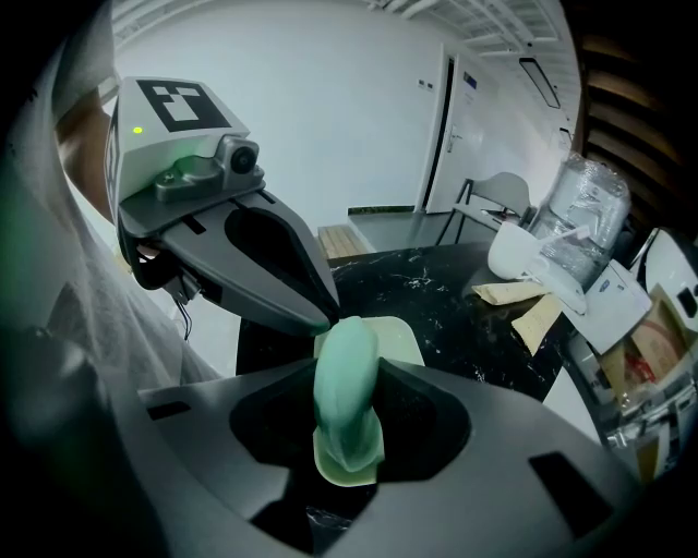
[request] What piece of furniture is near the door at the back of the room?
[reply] A grey chair is near the door.
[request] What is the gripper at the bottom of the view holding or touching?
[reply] A pale green, elongated, rounded object
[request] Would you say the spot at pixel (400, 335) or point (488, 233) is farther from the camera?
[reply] point (488, 233)
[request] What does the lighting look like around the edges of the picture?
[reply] Dark, with heavily shadowed corners
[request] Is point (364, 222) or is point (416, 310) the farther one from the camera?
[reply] point (364, 222)
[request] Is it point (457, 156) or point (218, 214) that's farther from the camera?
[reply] point (457, 156)
